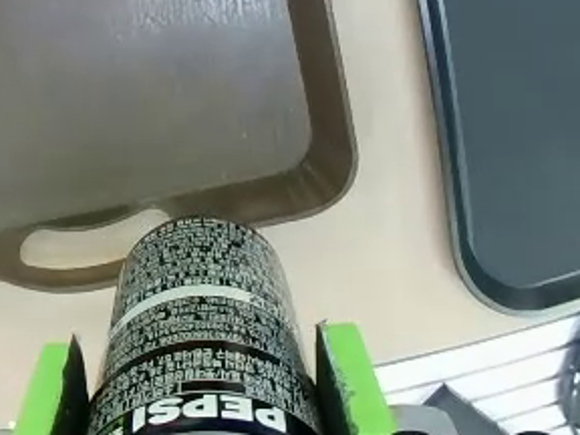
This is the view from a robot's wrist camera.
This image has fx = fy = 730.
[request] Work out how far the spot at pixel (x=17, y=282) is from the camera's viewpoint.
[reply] 36.6 cm
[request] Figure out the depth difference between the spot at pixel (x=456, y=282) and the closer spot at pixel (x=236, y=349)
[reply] 29.1 cm
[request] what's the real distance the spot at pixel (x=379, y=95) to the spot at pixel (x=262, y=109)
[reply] 6.3 cm
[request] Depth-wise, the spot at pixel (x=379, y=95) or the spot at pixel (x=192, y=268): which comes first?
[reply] The spot at pixel (x=192, y=268)
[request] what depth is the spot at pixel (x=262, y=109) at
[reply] 37.6 cm
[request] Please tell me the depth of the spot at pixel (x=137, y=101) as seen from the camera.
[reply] 36.7 cm
